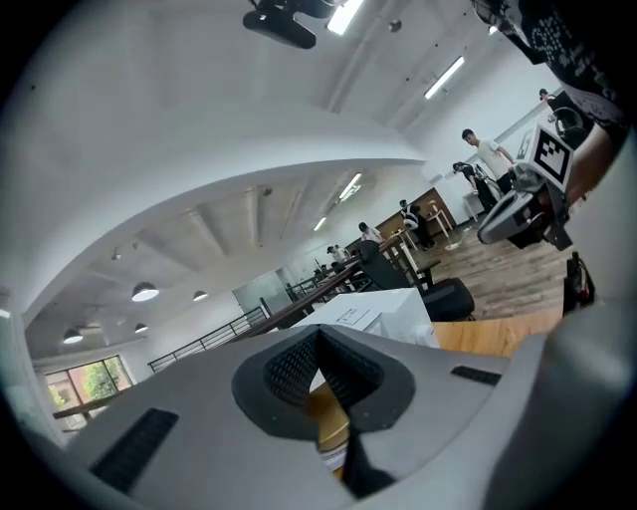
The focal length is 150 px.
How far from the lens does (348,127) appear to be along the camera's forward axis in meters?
2.13

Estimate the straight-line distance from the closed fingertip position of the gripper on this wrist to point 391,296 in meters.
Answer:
0.23

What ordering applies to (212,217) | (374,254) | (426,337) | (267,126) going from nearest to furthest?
(426,337)
(374,254)
(267,126)
(212,217)

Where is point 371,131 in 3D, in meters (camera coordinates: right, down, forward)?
(1.087, -2.436, 2.414)

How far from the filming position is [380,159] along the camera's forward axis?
2.16m

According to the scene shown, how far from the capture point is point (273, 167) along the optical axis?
128.0cm

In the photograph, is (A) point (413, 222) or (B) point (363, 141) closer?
(B) point (363, 141)

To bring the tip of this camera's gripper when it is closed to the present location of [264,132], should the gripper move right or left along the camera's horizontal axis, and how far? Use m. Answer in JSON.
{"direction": "left", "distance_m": 0.620}

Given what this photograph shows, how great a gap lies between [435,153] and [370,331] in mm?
5070

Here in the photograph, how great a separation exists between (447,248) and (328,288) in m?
3.24

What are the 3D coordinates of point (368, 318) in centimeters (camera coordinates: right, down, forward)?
(9.4, 11.7, 25.4)

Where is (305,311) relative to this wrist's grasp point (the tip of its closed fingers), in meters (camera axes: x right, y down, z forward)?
(-0.102, 0.391, 1.012)

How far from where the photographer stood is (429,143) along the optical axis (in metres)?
3.00

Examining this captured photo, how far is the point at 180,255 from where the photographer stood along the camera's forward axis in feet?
12.76

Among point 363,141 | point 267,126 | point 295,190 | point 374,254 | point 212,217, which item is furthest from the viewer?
point 295,190

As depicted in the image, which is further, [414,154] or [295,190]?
[295,190]

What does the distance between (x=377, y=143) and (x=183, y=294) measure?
7.73 meters

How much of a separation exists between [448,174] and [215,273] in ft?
28.40

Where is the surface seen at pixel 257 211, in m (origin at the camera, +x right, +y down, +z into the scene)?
(-1.804, -1.282, 4.271)

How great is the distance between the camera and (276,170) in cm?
132.7

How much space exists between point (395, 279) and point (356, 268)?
0.34m

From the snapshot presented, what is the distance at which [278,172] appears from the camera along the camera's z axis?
1.36 meters

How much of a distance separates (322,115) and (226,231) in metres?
4.24

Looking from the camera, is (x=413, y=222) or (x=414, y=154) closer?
(x=414, y=154)

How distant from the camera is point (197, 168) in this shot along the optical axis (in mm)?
1009

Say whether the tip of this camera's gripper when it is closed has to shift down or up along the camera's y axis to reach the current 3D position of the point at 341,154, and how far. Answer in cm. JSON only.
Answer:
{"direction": "up", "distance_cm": 135.3}

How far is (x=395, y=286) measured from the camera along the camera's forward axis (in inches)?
42.08
